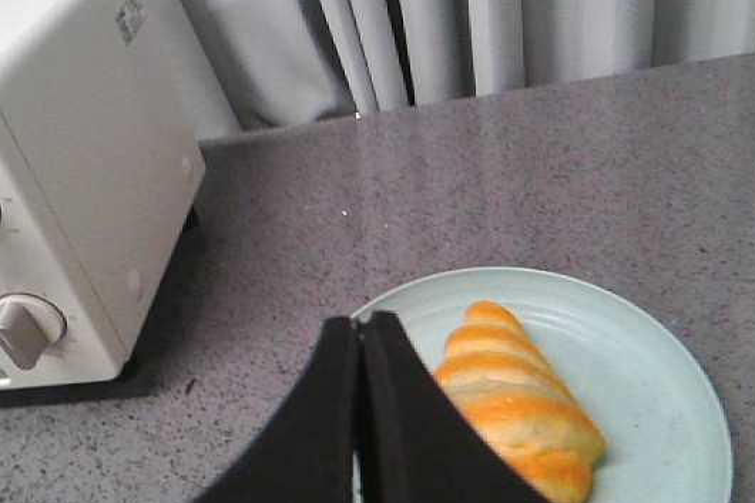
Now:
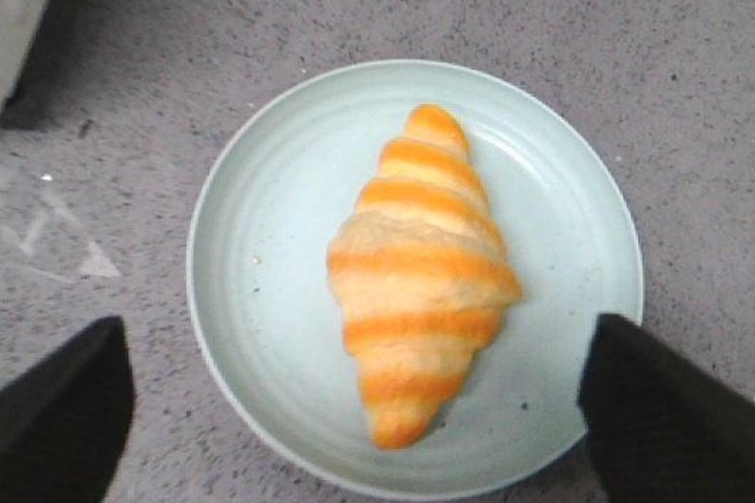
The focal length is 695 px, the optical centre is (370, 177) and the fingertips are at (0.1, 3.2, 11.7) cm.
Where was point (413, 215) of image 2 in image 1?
[477, 377]
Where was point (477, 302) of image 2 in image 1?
[555, 442]
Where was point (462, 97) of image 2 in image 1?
[510, 295]
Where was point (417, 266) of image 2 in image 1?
[487, 415]
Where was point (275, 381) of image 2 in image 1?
out of view
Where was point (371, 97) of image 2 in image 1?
[430, 311]
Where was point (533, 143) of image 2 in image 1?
[585, 320]
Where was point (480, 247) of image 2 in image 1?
[545, 392]
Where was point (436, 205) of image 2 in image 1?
[496, 365]
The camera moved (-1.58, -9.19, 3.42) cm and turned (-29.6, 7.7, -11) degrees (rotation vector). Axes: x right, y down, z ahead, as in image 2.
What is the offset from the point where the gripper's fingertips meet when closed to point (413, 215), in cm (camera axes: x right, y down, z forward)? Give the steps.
Same point in image 1: (477, 377)
Lens distortion: small
Corrected for the turn = (477, 377) rotated by (29.6, -7.7, 11) degrees = (376, 18)
Shift in y = 18 - 215 = -197 px
Pixels from centre = 18 - 177 = -159 px
Depth = (focal length * move down - pixels from centre * move ahead) / shift = (695 * (-9.19) - (-159) * 3.42) / (-197) = (-6387.05 - (-543.78)) / (-197) = -5843.27 / (-197) = 29.7 cm
Right of the camera = (x - centre x) * depth / focal length = (413 - 370) * 29.7 / 695 = 1.8 cm
Down from the camera = (y - centre y) * depth / focal length = (215 - 177) * 29.7 / 695 = 1.6 cm
From the fingertips = (right, down, depth) - fingertips = (1.8, 1.6, 29.7) - (0.1, 3.2, 11.7) = (1.7, -1.6, 18.0) cm
If I closed now, would that point be between the fingertips? no
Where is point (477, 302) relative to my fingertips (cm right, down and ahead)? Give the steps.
Same point in image 1: (555, 442)
Lens distortion: small
Corrected for the turn = (555, 442) rotated by (29.6, -7.7, 11) degrees = (432, 89)
Shift in y = 89 - 302 = -213 px
Pixels from centre = 89 - 177 = -88 px
Depth = (focal length * move down - pixels from centre * move ahead) / shift = (695 * (-9.19) - (-88) * 3.42) / (-213) = (-6387.05 - (-300.96)) / (-213) = -6086.09 / (-213) = 28.6 cm
Right of the camera = (x - centre x) * depth / focal length = (477 - 370) * 28.6 / 695 = 4.4 cm
Down from the camera = (y - centre y) * depth / focal length = (302 - 177) * 28.6 / 695 = 5.1 cm
From the fingertips = (right, down, depth) - fingertips = (4.4, 5.1, 28.6) - (0.1, 3.2, 11.7) = (4.3, 1.9, 16.9) cm
If I closed now, would that point be between the fingertips? no
